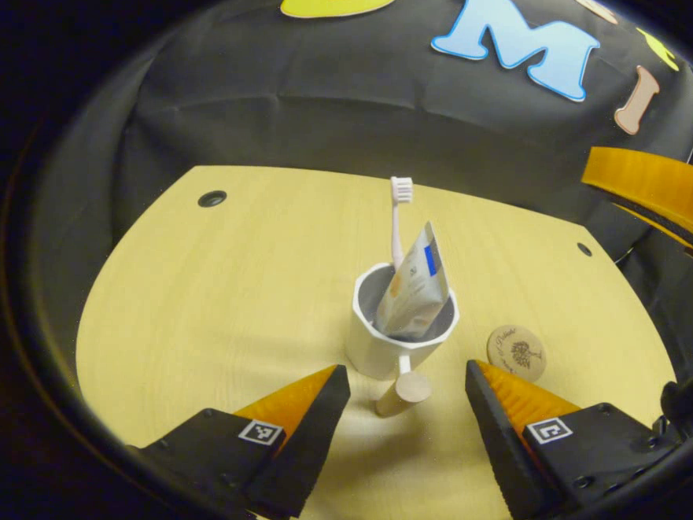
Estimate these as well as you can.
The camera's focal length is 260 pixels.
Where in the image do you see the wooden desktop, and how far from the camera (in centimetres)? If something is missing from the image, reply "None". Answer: (228, 287), 30.4 centimeters
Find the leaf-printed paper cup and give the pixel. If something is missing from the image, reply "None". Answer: None
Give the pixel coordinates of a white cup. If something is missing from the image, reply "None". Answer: (381, 349)
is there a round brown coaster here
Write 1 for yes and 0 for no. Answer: 1
